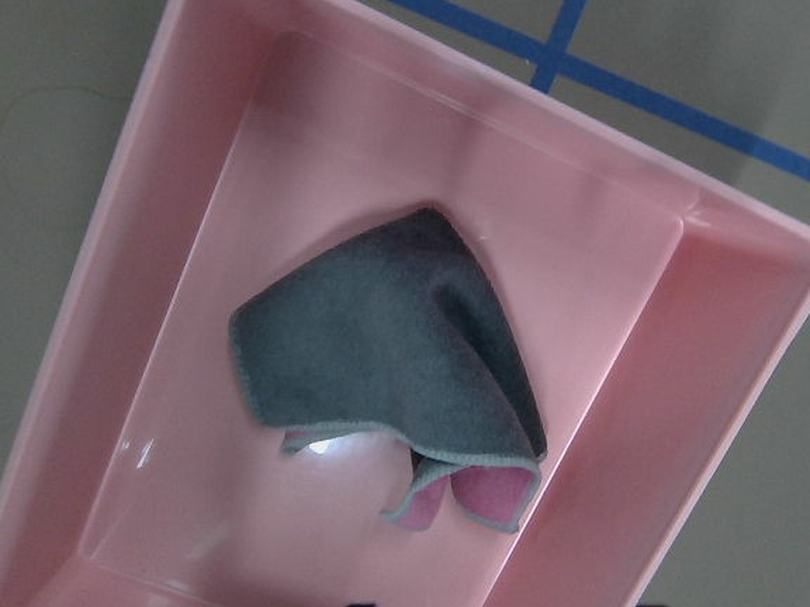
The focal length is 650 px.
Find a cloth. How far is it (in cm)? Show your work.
Location: (383, 336)
Opposite edges: (331, 249), (437, 509)
Size in the image = sqrt((437 - 331)^2 + (509 - 249)^2) = 281 px
True size: about 14.4 cm
Distance from the camera = focal length * true size / size in the image = 650 * 14.4 / 281 = 33.3 cm
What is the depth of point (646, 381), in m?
0.318
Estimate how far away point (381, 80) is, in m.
0.306
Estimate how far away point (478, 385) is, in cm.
29.6
